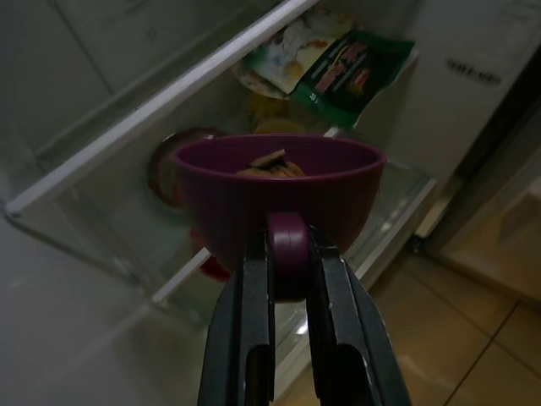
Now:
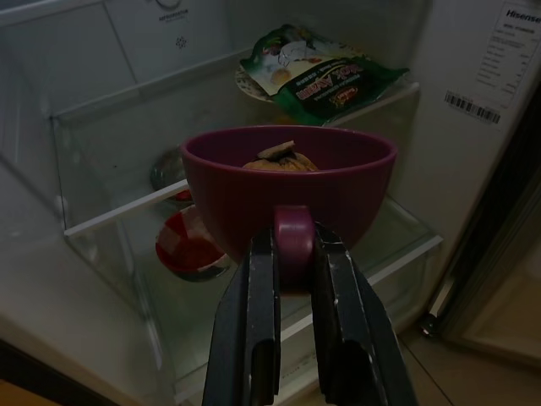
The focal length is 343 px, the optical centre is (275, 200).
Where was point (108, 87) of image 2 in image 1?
[85, 105]
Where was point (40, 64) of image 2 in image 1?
[6, 103]
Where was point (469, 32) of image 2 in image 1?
[476, 5]
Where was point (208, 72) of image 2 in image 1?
[183, 59]
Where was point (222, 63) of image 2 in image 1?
[196, 45]
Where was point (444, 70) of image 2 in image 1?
[446, 39]
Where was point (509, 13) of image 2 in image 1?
out of view
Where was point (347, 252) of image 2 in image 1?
on the gripper
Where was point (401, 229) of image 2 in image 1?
[394, 176]
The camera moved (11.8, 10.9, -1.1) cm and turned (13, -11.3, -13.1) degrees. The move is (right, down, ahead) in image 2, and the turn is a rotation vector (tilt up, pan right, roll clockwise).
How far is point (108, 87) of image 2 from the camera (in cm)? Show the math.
In image 1: (85, 105)
Lens distortion: small
Without the rotation = (85, 105) rotated by (-13, 11.3, 13.1) degrees = (186, 160)
Parallax in x = 186 - 108 = 78 px
Pixels from centre = 186 - 275 = -89 px
Depth = (focal length × move right - pixels from centre × move ahead) / parallax = (343 × 11.8 - (-89) × (-1.1)) / 78 = (4047.4 - 97.9) / 78 = 3949.5 / 78 = 50.6 cm
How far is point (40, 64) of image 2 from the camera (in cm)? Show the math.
In image 1: (6, 103)
Lens distortion: small
Without the rotation = (6, 103) rotated by (-13, 11.3, 13.1) degrees = (126, 147)
Parallax in x = 126 - 40 = 86 px
Pixels from centre = 126 - 275 = -149 px
Depth = (focal length × move right - pixels from centre × move ahead) / parallax = (343 × 11.8 - (-149) × (-1.1)) / 86 = (4047.4 - 163.9) / 86 = 3883.5 / 86 = 45.2 cm
